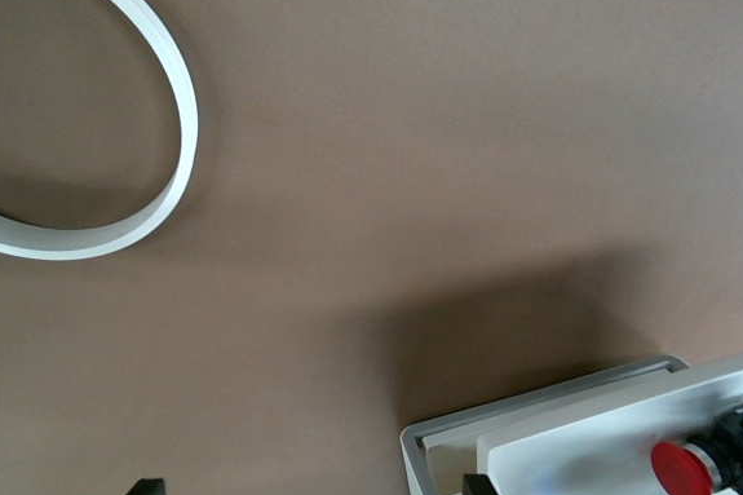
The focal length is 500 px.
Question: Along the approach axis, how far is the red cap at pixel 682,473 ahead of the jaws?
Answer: ~0.144 metres.

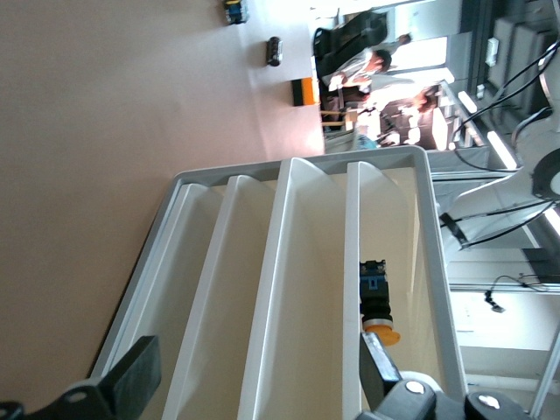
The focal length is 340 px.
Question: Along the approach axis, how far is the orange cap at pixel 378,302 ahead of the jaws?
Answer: ~0.153 metres.

